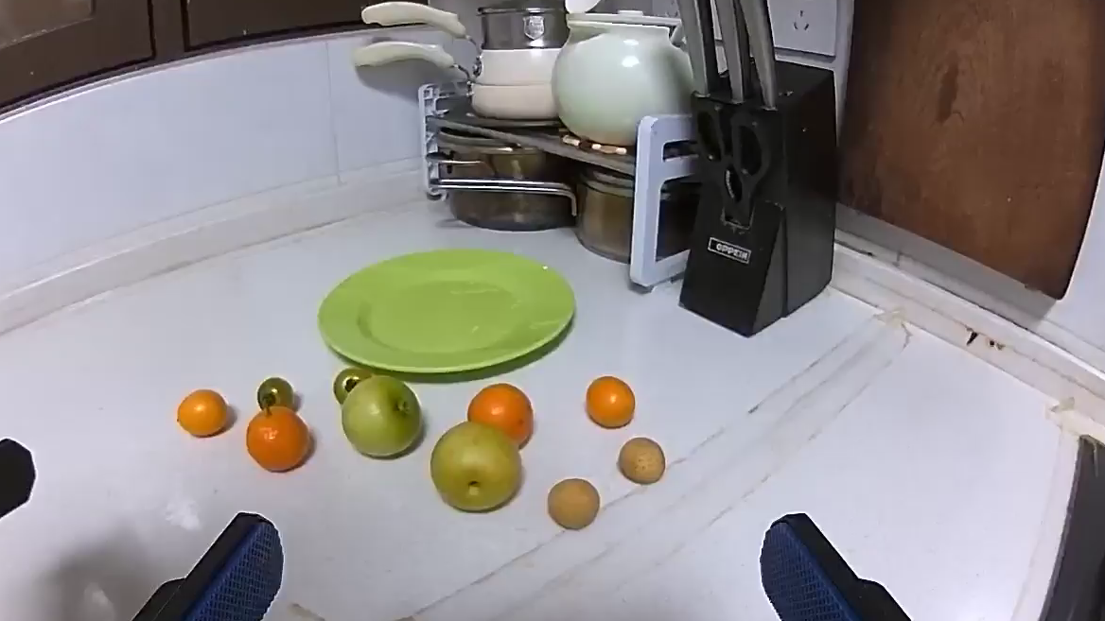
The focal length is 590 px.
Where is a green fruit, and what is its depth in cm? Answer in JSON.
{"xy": [474, 462], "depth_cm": 29.8}
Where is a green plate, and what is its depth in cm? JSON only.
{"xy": [458, 309], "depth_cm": 51.9}
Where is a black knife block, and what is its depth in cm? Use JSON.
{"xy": [762, 236], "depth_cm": 44.5}
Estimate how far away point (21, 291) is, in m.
0.506
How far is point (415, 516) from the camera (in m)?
0.315
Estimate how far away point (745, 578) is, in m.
0.272
